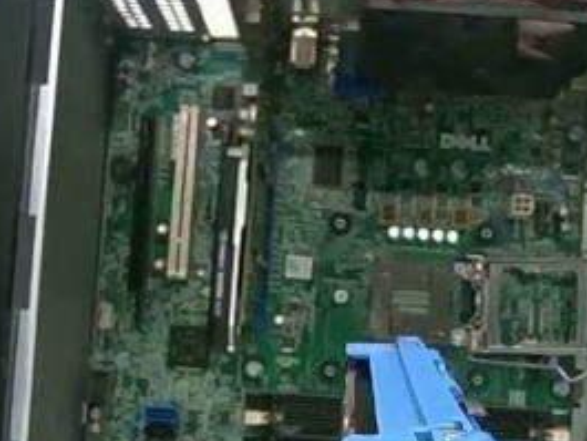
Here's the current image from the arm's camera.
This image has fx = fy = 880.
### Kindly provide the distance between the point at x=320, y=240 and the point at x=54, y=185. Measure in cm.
about 13.9 centimetres

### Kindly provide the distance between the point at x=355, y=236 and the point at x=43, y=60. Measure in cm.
about 19.2 centimetres

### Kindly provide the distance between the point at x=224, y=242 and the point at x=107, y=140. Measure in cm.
about 11.3 centimetres

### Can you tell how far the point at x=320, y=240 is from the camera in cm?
about 45.1 centimetres

